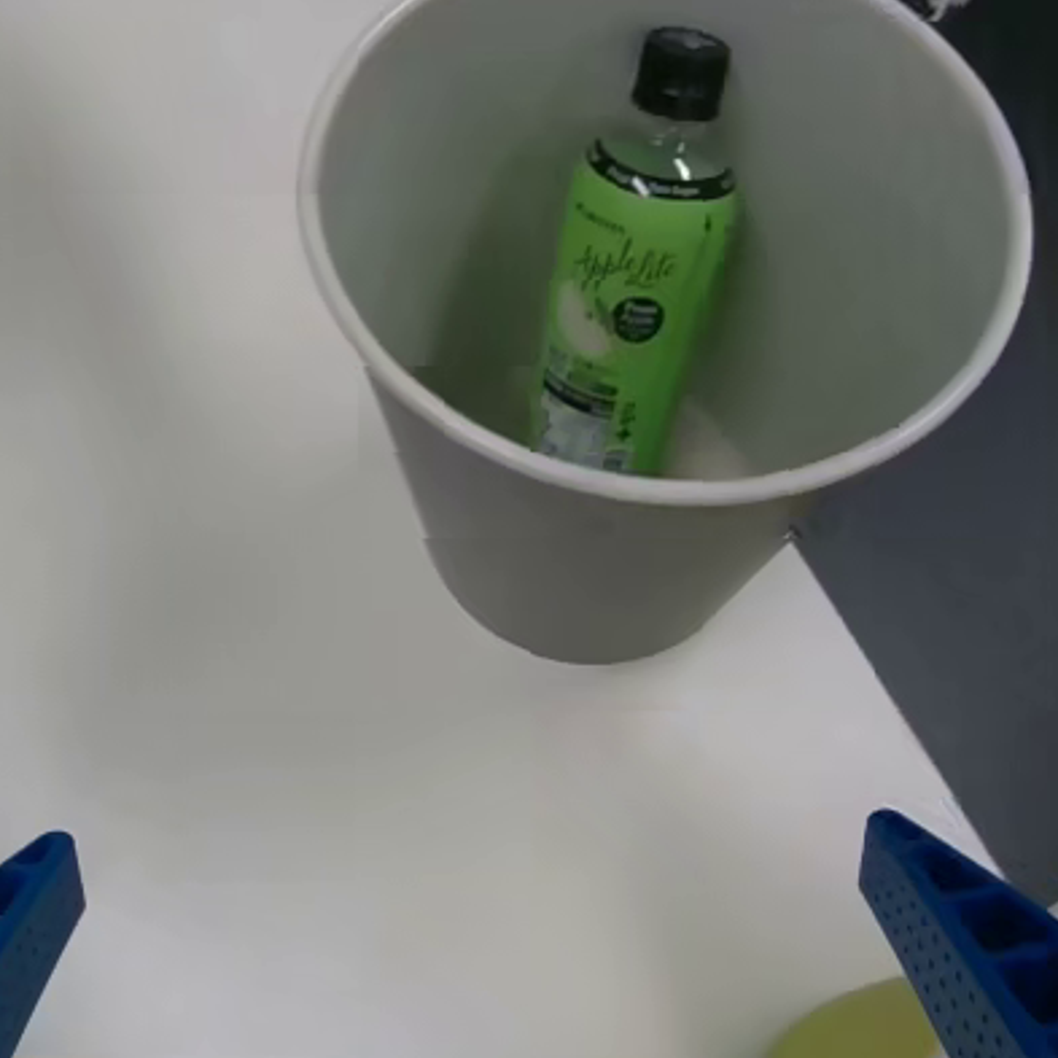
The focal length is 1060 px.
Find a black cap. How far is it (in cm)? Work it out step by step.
Pixel: (674, 74)
Edges: (638, 64), (725, 83)
Apparent span = √((725 - 638)² + (83 - 64)²) = 89 px
Actual span ≈ 3.0 cm
Distance from the camera = focal length × actual span / apparent span = 1060 × 3.0 / 89 = 35.7 cm
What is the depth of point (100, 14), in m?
0.640
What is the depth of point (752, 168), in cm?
40.6
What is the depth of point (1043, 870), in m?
1.110
